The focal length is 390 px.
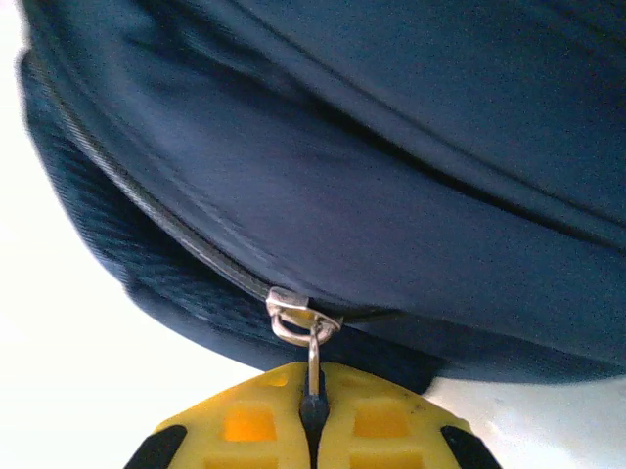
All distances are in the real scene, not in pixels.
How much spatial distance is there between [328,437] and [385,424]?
1.3 cm

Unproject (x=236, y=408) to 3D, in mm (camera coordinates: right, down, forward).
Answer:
(-14, 31, 70)

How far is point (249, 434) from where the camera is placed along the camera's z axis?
0.070 metres

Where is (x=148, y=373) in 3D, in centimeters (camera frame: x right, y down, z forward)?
(-7.4, 6.0, 17.1)

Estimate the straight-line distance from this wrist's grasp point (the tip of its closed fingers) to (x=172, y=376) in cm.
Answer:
10.0

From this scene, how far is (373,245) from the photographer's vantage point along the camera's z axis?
0.080 metres

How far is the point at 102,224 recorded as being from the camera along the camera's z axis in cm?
10.5

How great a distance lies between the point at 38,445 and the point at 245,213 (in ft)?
0.613

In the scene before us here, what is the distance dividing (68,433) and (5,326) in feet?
0.210

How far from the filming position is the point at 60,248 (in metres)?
0.187

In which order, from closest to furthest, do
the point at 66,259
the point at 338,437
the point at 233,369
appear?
1. the point at 338,437
2. the point at 233,369
3. the point at 66,259

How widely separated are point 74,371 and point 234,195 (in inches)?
6.11

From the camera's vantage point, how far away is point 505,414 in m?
0.134

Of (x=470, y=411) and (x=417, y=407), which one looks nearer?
(x=417, y=407)

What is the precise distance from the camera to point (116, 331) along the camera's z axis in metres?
0.176

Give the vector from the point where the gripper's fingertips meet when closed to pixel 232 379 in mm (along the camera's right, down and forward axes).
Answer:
(-34, 24, 67)

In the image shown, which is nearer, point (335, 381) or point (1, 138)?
point (335, 381)

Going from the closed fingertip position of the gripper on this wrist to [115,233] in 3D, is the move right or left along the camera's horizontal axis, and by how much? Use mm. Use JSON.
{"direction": "left", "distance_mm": 55}

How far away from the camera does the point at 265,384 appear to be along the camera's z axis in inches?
3.11

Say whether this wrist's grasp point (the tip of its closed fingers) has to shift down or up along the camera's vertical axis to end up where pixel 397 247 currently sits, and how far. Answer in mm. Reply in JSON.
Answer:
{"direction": "up", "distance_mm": 33}

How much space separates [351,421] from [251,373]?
0.322 ft

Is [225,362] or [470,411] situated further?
[225,362]

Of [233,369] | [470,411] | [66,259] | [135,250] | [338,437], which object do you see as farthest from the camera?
[66,259]

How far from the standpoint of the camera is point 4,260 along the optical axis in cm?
19.6

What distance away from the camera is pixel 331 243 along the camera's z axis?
82mm

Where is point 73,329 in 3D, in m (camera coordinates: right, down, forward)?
(-0.115, 0.044, 0.182)

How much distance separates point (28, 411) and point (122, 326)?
69 millimetres
